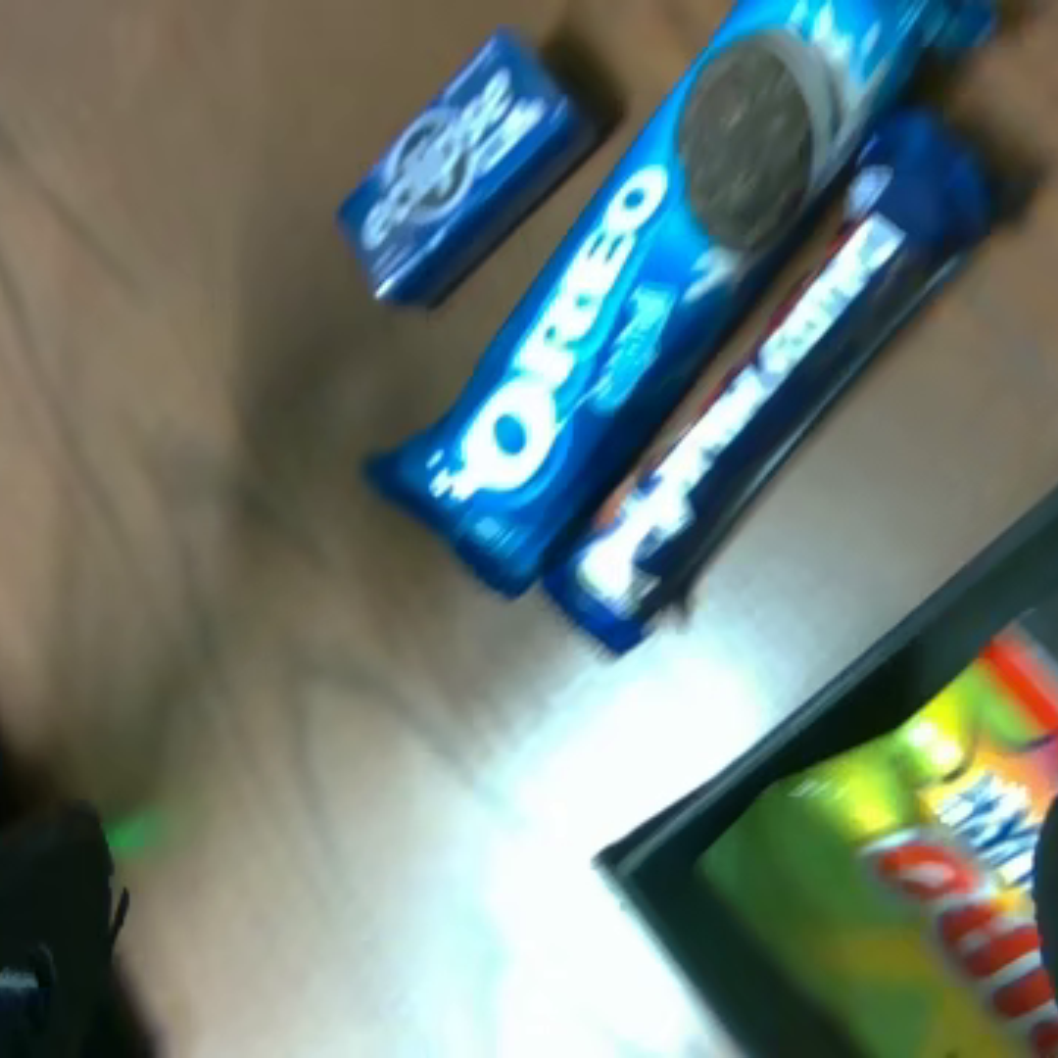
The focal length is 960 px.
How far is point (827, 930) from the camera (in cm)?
20.1
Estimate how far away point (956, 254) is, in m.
0.215
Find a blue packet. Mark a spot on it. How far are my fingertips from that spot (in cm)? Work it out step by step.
Where the fingertips would meet: at (556, 874), depth ≈ 9.5 cm
Blue packet: at (642, 292), depth ≈ 22.2 cm
Ahead = object depth - fingertip depth = 22.2 - 9.5 = 12.7 cm
Right of the fingertips ≈ 2.0 cm
Down from the fingertips ≈ -8.9 cm
Straight-line distance = sqrt(ahead^2 + right^2 + down^2) = sqrt(12.7^2 + 2.0^2 + (-8.9)^2) = 15.6 cm
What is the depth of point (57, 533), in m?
0.398
